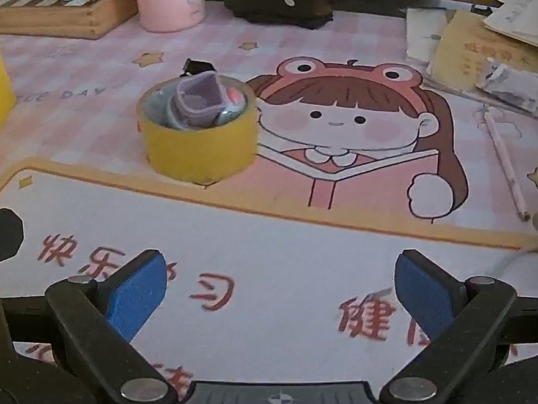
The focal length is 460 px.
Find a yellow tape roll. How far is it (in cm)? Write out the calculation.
Pixel: (203, 157)
Endpoints: (142, 135), (257, 127)
Span in the image = √((257 - 142)² + (135 - 127)²) = 115 px
Actual span ≈ 8.1 cm
Depth = focal length × actual span / span in the image = 460 × 8.1 / 115 = 32.4 cm
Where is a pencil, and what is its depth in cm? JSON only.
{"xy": [489, 120], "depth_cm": 35.2}
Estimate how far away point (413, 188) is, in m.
0.302
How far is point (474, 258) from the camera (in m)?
0.251
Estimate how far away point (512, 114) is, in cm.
36.4
